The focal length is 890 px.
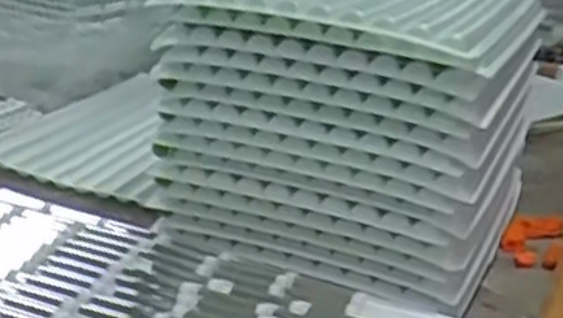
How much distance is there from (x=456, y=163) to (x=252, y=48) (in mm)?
208

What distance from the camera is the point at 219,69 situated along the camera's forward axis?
2.702ft

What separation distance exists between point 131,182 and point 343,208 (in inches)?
11.73

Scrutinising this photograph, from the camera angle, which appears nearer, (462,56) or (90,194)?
(462,56)

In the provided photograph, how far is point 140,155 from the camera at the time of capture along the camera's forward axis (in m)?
1.012

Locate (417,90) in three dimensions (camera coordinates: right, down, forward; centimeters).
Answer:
(11.6, -5.8, 76.5)

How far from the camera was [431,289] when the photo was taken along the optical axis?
819 millimetres

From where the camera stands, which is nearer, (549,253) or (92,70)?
(549,253)

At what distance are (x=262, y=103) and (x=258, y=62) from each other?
0.038m

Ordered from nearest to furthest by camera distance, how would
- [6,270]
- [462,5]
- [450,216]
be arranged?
[6,270]
[450,216]
[462,5]

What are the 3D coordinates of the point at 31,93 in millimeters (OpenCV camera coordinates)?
(-373, -97, 1329)

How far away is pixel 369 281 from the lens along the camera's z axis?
0.841 meters

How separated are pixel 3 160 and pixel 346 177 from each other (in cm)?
48.4

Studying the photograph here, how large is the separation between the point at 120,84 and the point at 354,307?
0.797 meters

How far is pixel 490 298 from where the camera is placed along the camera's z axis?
0.919 meters

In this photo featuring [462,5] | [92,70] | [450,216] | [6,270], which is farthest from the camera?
[92,70]

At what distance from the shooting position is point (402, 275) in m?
0.824

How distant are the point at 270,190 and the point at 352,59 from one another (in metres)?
0.153

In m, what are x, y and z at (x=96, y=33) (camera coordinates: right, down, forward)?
(-0.280, -0.191, 1.353)

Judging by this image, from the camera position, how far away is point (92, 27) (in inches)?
52.15

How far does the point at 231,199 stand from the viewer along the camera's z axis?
2.841 ft

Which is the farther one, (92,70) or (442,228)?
(92,70)

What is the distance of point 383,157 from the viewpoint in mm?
792
